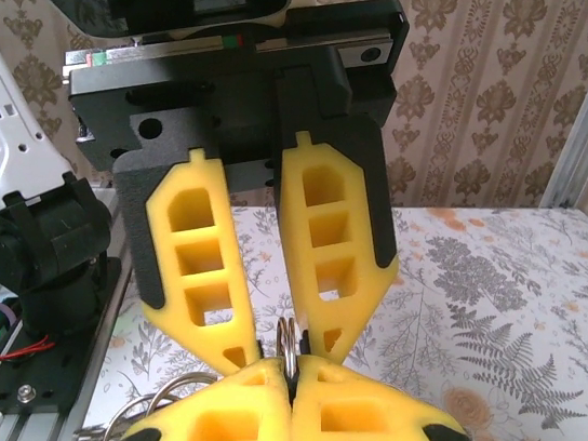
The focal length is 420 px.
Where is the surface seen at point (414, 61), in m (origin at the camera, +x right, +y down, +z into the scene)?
(0.183, -0.243, 0.643)

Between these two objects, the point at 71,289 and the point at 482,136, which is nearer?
the point at 71,289

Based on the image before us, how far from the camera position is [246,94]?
4.50 inches

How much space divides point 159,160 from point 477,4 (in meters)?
0.665

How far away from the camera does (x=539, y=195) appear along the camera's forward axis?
0.804 m

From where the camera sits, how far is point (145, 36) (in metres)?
0.108

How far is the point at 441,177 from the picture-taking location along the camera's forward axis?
2.491ft

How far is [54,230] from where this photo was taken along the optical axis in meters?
0.328

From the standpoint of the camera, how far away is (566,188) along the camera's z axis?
2.545ft

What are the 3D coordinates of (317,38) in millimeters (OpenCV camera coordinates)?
(7, -52, 120)

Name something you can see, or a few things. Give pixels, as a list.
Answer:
- small split ring [285,339]

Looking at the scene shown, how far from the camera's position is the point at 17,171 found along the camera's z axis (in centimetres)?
31.5

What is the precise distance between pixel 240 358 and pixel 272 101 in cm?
6.8

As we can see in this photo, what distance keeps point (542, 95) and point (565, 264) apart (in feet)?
0.972

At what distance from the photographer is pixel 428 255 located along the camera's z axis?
57.1 cm

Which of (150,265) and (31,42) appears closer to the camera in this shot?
(150,265)

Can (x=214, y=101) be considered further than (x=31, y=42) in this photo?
No

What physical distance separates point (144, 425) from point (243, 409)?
16mm
